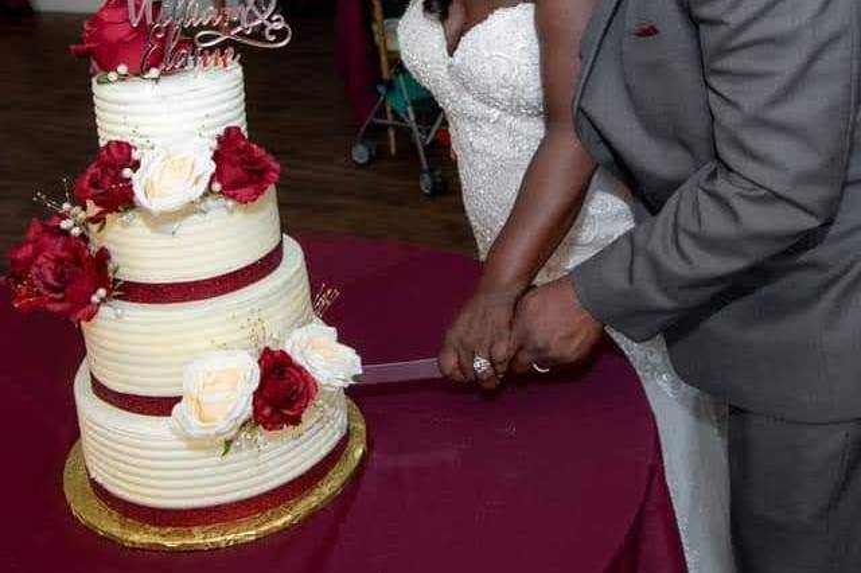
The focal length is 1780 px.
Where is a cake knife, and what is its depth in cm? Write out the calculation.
Pixel: (400, 371)
Endpoints: (357, 377), (439, 367)
Size in pixels = sqrt((439 - 357)^2 + (377 - 367)^2) = 83 px
True size ≈ 10.2 cm
Depth = focal length * true size / size in pixels = 1780 * 10.2 / 83 = 218.7 cm
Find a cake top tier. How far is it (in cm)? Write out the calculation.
Pixel: (170, 106)
Endpoints: (96, 116), (244, 97)
Size in pixels = sqrt((244 - 96)^2 + (116 - 97)^2) = 149 px
True size ≈ 15.2 cm
Depth = focal length * true size / size in pixels = 1780 * 15.2 / 149 = 181.6 cm
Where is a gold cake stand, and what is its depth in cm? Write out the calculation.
Pixel: (211, 531)
Endpoints: (85, 523), (349, 480)
Size in pixels = sqrt((349 - 85)^2 + (523 - 480)^2) = 267 px
True size ≈ 29.0 cm
Depth = focal length * true size / size in pixels = 1780 * 29.0 / 267 = 193.3 cm
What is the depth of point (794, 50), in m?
1.74
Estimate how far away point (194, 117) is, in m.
1.81
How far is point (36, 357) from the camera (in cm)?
232.8
